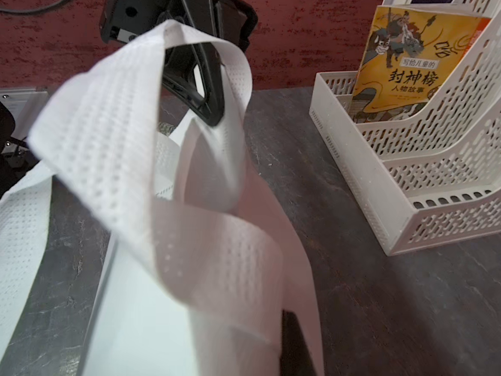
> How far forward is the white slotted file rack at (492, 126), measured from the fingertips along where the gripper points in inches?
12.5 inches
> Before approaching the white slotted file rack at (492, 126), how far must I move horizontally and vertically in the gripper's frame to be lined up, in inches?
right: 11.7 inches, then down: 1.8 inches
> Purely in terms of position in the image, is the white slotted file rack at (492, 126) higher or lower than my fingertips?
higher
